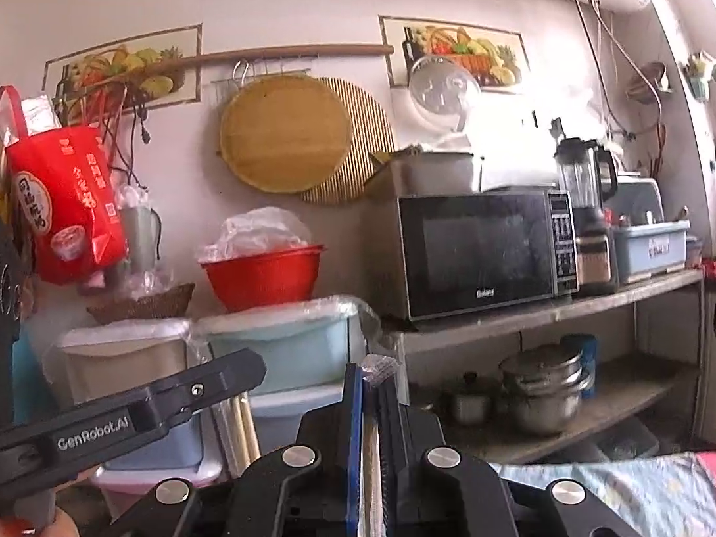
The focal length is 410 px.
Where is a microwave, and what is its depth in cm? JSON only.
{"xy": [439, 256], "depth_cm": 84.2}
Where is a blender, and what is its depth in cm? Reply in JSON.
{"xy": [578, 158], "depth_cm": 99.1}
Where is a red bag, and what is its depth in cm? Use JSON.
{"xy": [60, 170], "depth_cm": 74.3}
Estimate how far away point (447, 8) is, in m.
1.236
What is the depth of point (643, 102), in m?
1.338
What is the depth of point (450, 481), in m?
0.072
